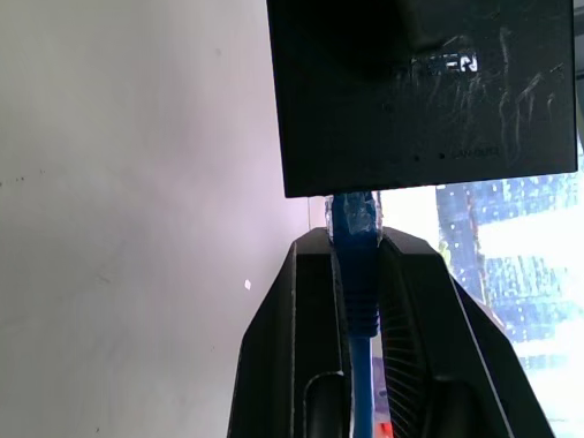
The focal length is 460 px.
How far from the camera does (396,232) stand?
0.288ft

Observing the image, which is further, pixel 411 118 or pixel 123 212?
pixel 123 212

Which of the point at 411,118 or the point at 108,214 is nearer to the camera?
the point at 411,118

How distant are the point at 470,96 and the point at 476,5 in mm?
14

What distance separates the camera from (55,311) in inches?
4.51

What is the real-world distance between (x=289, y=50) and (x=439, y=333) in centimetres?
4.9

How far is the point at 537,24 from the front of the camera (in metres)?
0.072

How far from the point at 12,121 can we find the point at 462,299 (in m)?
0.110

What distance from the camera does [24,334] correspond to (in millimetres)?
105

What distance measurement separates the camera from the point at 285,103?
75mm

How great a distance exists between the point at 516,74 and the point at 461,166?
1.7 cm

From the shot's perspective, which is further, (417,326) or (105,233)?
(105,233)

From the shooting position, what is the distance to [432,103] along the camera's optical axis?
0.242ft

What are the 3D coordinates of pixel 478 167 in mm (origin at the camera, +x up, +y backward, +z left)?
(8, -75, -30)

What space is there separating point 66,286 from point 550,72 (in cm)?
11.9

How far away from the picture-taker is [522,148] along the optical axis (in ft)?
0.245

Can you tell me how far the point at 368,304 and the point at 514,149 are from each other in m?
0.037

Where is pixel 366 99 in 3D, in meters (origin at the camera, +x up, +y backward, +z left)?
(0.019, -0.074, -0.012)

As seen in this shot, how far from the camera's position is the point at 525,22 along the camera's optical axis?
0.234ft

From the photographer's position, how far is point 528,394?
0.061 metres

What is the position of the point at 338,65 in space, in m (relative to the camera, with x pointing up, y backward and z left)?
(0.025, -0.074, -0.007)
